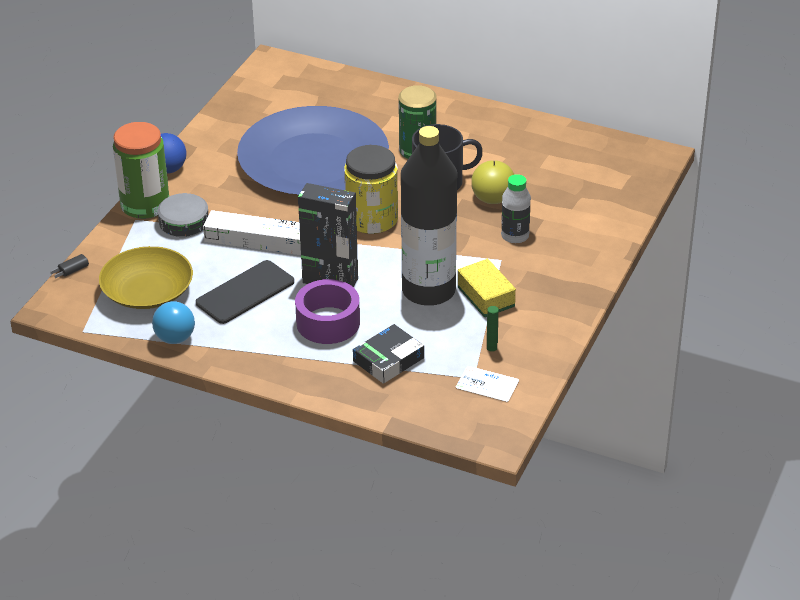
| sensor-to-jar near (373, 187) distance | 3.17 m. |
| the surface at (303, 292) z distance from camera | 3.05 m. |
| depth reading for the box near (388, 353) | 2.97 m. |
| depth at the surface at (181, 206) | 3.24 m. |
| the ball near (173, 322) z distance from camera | 2.98 m. |
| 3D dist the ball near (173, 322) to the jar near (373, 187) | 0.42 m. |
